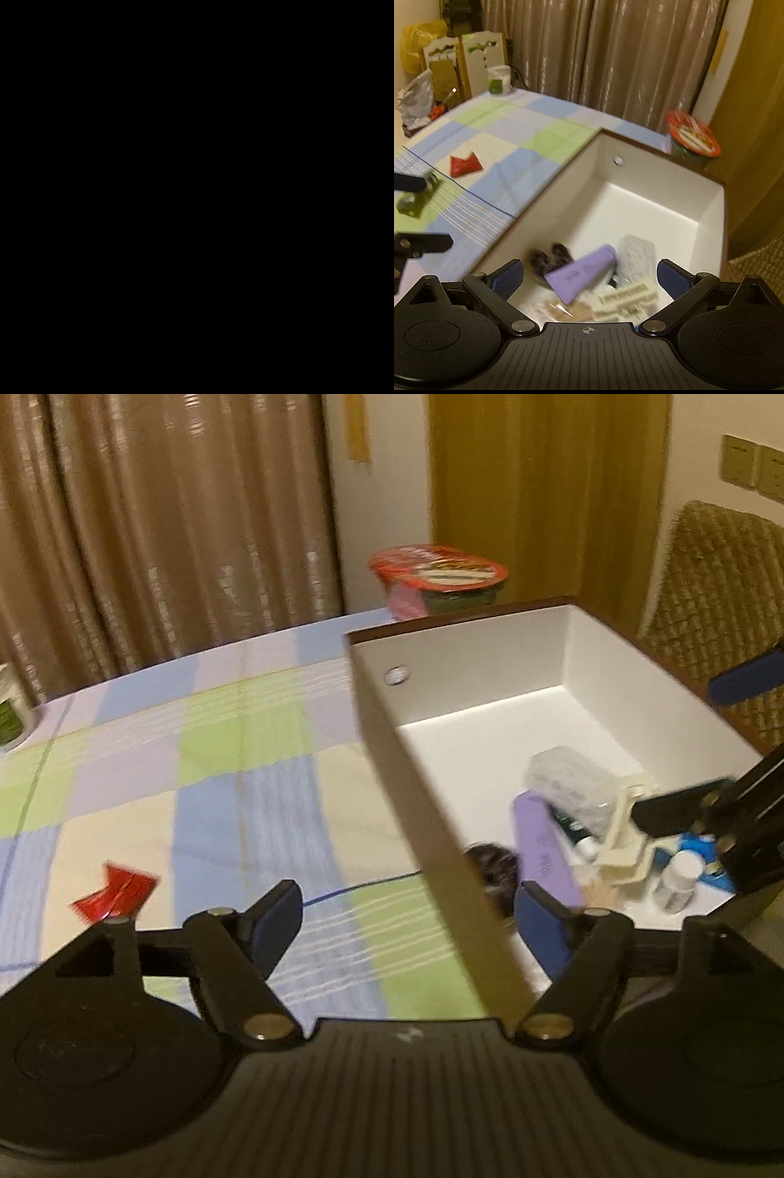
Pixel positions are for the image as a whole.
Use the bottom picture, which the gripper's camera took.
What depth does the camera see pixel <518, 962> at in cm? Tell me briefly.
18.4 cm, roughly.
Can you tell how far the desk seen at <160, 775> is from the camera in cm? Tell me briefly.
The desk seen at <160, 775> sits about 46.2 cm away.
How far back from the lens is pixel <564, 917> in cm? Tell me briefly.
Depth: 9.9 cm.
